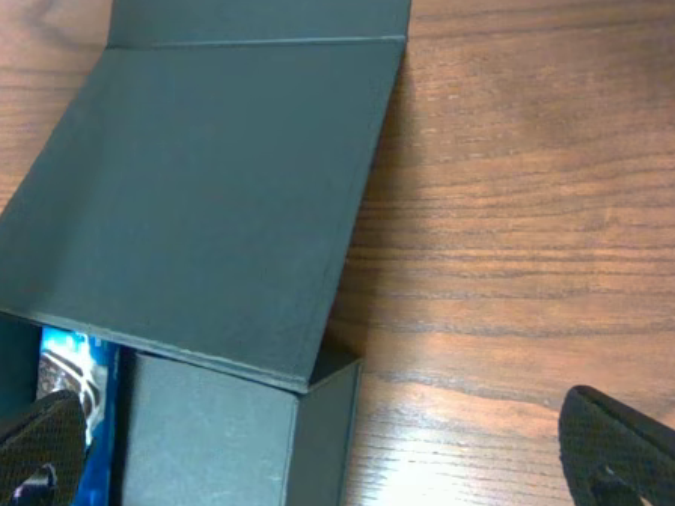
1. How far from the camera would you say the surface at <672, 267> is? (in centimeters) A rough figure will do.
approx. 21 centimeters
2. Which is closer to the camera if you compare the surface at <109, 124> and the surface at <544, 29>?
the surface at <544, 29>
3. is the surface at <284, 12> closer than 60 centimeters to the camera
yes
4. Find the depth of the surface at <531, 143>. (in centimeters) A rough figure will do.
approx. 23 centimeters
5. Let me know whether the surface at <546, 484> is farther from the camera than 50 centimeters.
no
6. I want to know how far the surface at <189, 339> is from the camera. (in centimeters) A rough figure will do.
approx. 20 centimeters
